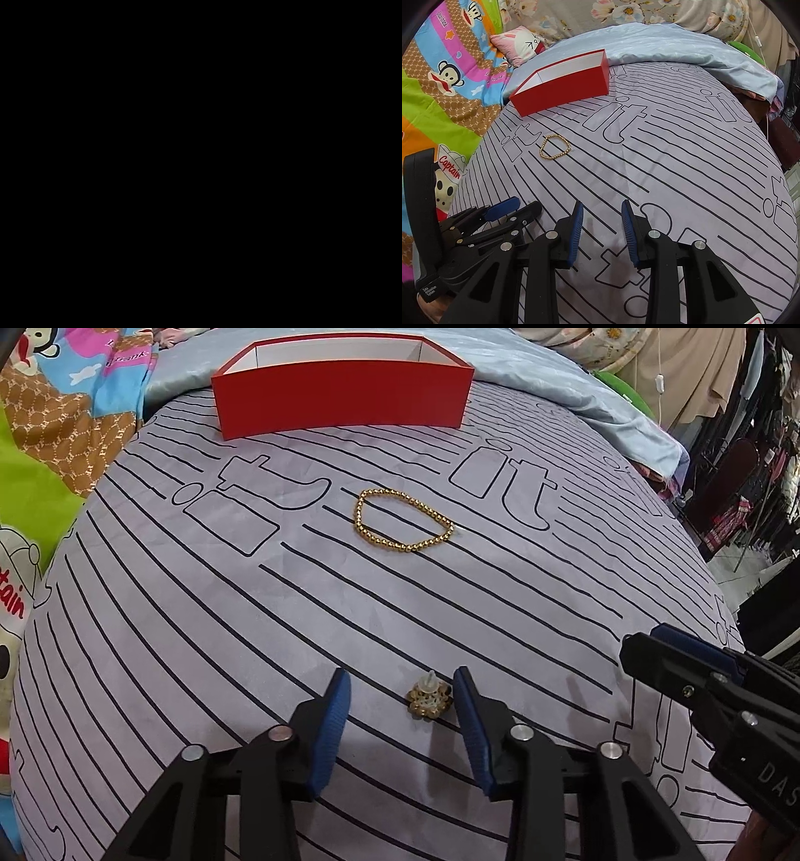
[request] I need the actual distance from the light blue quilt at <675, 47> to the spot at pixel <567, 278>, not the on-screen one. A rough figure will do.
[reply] about 0.65 metres
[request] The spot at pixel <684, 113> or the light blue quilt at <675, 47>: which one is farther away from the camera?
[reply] the light blue quilt at <675, 47>
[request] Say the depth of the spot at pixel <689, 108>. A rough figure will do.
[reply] about 0.22 metres
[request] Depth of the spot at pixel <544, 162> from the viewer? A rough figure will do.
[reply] about 0.23 metres
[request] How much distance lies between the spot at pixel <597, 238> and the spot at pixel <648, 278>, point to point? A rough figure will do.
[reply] about 0.07 metres
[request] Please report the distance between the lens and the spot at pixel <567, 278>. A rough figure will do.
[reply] about 0.12 metres
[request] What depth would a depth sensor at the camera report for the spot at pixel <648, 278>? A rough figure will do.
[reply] about 0.11 metres
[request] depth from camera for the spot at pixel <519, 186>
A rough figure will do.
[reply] about 0.21 metres
